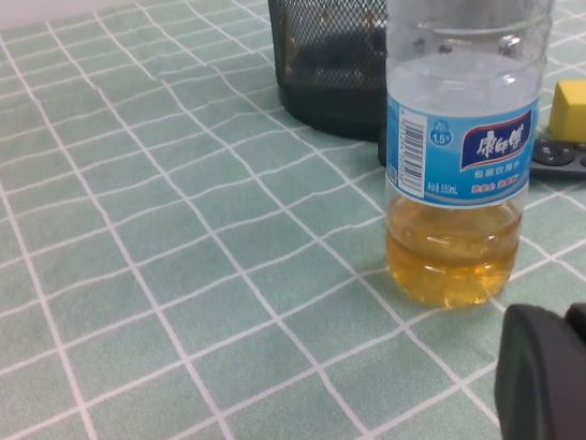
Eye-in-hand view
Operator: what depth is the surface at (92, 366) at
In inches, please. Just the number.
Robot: 12.1
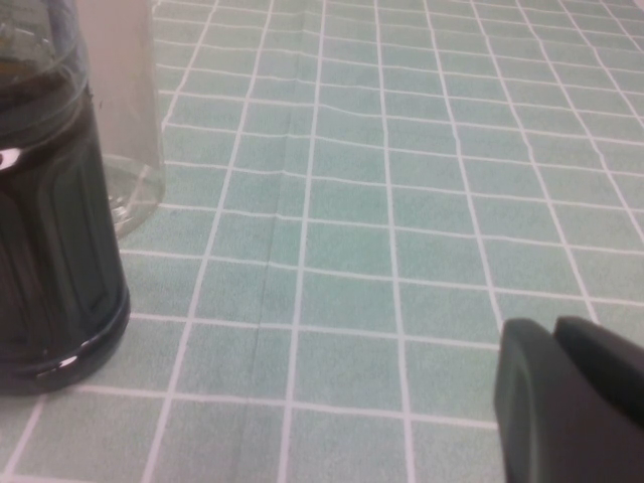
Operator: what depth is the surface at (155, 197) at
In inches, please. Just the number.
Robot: 13.2
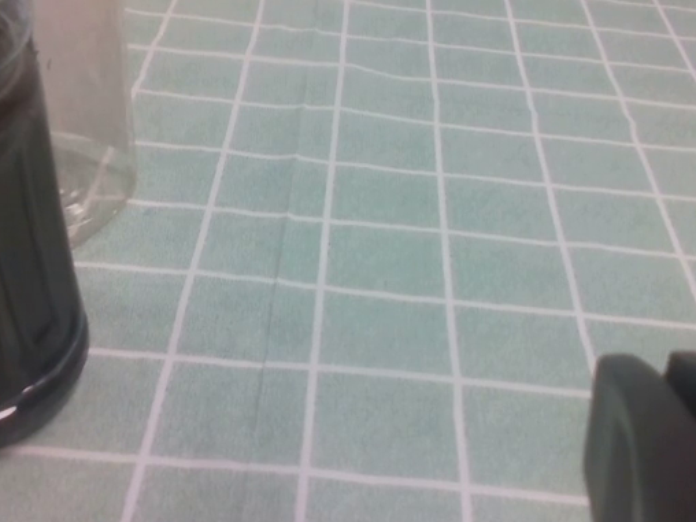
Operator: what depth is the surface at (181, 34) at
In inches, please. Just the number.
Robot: 17.5
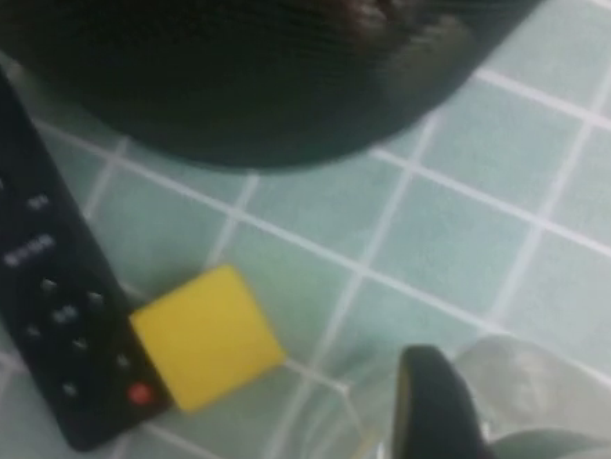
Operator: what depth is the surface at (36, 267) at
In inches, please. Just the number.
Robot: 10.9
